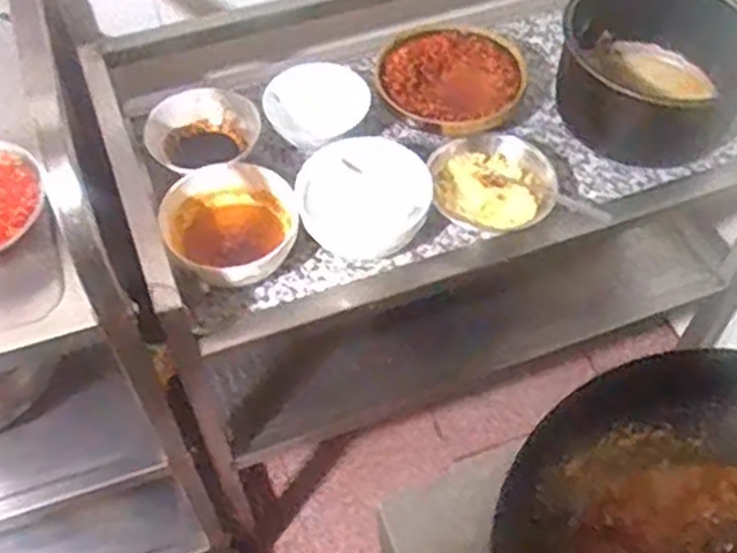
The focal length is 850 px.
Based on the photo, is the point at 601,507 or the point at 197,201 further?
the point at 197,201

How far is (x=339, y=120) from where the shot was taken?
112.6 cm

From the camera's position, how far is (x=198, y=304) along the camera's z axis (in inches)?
36.74

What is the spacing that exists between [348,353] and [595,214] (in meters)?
0.383

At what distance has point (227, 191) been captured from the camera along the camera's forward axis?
3.120ft

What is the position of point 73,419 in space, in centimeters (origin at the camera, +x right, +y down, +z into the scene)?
(-35.6, 17.2, 102.9)

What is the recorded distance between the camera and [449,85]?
42.08 inches

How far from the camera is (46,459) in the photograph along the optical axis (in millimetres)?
1007

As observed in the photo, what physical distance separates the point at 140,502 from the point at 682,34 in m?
0.985

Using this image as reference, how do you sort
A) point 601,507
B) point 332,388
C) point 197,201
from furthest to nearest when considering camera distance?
1. point 332,388
2. point 197,201
3. point 601,507

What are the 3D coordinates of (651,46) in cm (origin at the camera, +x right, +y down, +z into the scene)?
(37.2, -30.2, 110.7)

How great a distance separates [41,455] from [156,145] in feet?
1.282

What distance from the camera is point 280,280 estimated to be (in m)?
0.931

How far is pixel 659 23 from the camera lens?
3.586 feet

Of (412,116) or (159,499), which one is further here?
(159,499)

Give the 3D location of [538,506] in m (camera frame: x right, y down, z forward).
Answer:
(0.141, 0.191, 0.697)

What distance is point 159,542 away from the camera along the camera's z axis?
1228mm

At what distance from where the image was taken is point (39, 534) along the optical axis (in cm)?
121.5

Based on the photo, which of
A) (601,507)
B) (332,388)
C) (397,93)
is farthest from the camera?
(332,388)

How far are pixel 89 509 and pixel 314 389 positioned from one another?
0.371 meters

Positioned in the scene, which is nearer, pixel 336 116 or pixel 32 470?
pixel 32 470

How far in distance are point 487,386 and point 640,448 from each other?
0.782 metres

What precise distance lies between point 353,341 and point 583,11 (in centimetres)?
51.5
